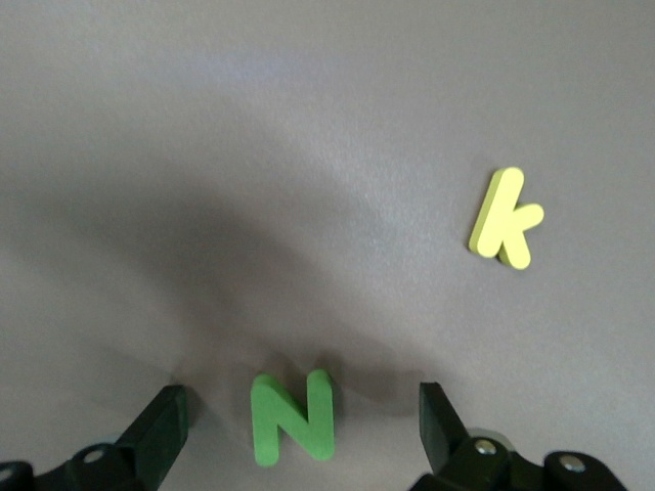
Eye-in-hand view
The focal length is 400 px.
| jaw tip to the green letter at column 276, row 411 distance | 2.4 cm |
